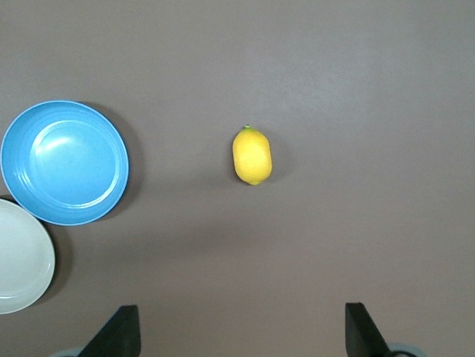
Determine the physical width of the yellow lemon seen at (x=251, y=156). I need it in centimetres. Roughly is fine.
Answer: ~6 centimetres
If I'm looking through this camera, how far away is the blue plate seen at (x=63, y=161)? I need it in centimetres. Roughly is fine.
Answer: ~57 centimetres
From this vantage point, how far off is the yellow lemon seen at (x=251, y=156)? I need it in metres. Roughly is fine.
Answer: ~0.52 metres
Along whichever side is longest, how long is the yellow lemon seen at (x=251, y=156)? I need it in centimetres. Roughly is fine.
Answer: ~9 centimetres
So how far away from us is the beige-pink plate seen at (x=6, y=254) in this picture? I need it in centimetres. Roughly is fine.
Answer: ~58 centimetres
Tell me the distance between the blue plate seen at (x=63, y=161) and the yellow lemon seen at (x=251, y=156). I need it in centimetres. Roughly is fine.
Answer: ~31 centimetres
